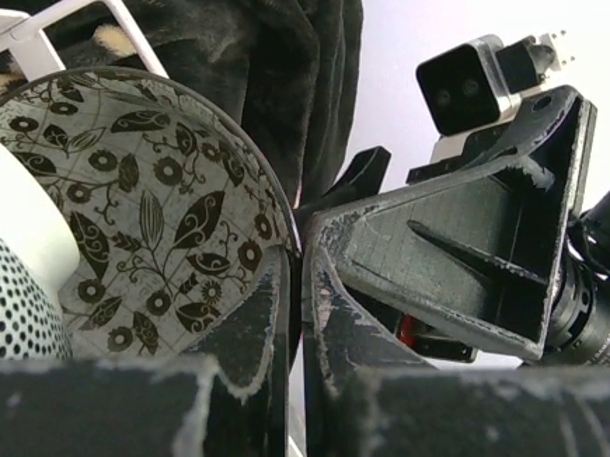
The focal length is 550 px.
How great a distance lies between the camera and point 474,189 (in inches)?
7.31

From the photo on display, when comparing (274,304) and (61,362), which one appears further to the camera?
(274,304)

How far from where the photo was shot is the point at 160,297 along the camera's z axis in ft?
0.573

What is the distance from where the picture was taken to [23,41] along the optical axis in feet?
0.615

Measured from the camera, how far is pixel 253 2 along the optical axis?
0.916 ft

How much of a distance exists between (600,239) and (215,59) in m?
0.212

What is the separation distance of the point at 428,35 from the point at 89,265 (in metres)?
0.452

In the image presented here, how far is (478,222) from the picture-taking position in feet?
0.609

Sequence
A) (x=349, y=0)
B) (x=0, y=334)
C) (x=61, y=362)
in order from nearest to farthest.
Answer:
(x=61, y=362) < (x=0, y=334) < (x=349, y=0)

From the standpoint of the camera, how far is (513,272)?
17.7 cm

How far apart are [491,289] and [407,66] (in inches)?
15.90

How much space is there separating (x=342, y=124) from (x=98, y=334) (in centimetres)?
28.4

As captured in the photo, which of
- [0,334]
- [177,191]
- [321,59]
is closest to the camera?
[0,334]

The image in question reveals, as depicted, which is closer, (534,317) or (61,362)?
(61,362)

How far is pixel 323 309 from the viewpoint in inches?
3.93

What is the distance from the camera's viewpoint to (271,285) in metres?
0.112

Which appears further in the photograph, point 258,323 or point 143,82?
point 143,82

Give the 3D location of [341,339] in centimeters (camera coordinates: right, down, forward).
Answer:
(0.6, 1.7, 8.5)

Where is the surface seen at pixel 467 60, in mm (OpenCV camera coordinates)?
(79, -81, 258)

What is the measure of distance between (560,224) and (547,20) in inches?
16.60

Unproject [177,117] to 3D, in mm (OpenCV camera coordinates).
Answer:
(-36, -32, 154)

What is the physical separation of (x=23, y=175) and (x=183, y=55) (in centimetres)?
18.4

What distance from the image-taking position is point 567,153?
0.194 m
